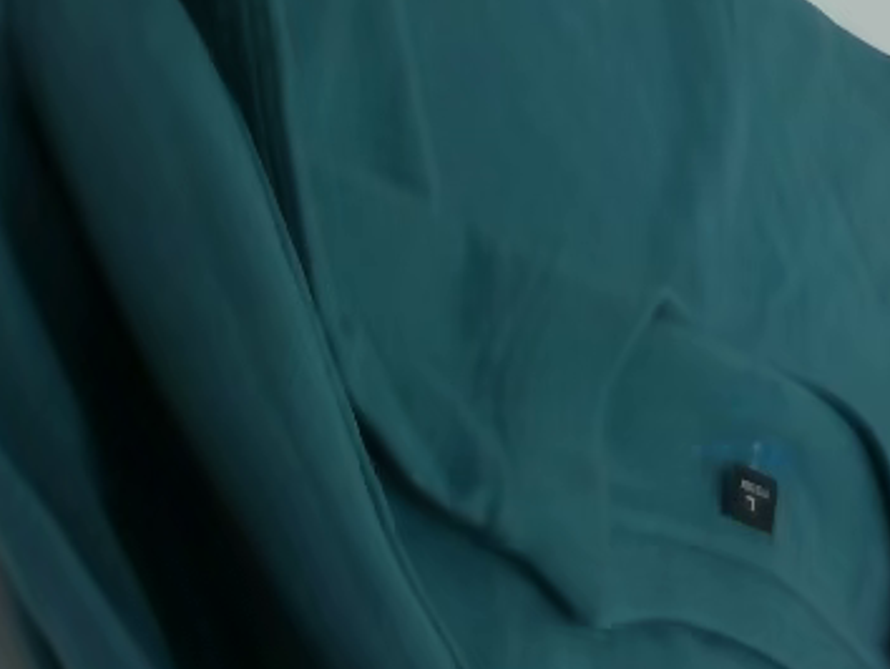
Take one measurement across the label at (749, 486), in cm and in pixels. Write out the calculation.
Physical size ≈ 1.5 cm
Edge pixels: (749, 464), (749, 526)
Size in the image = 526 − 464 = 62 px
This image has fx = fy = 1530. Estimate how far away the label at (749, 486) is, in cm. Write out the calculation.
Distance from the camera = focal length × physical size / size in the image = 1530 × 1.5 / 62 = 37.0 cm
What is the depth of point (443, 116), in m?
0.366
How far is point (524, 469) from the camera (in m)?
0.311
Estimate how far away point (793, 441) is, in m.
0.387
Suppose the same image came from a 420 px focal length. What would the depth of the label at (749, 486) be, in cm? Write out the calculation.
Distance from the camera = focal length × physical size / size in the image = 420 × 1.5 / 62 = 10.2 cm
